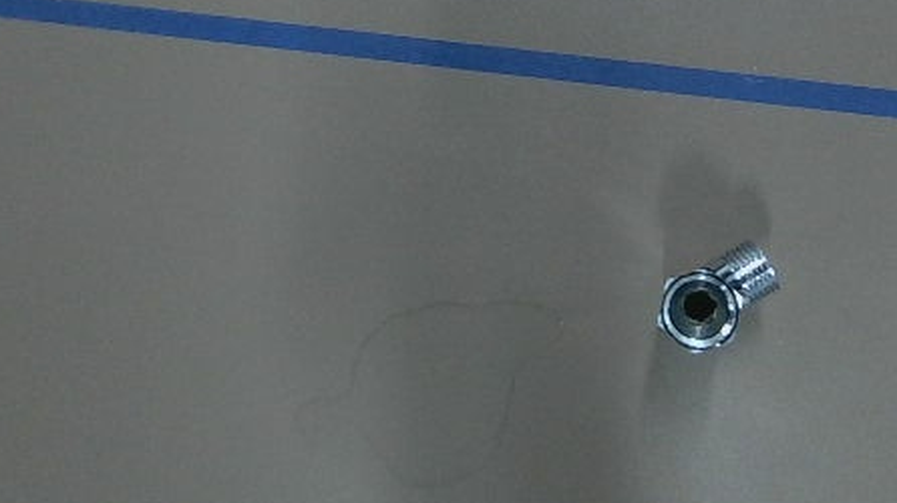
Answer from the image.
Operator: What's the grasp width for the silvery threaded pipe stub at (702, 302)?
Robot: Around 21 millimetres, I'd say.
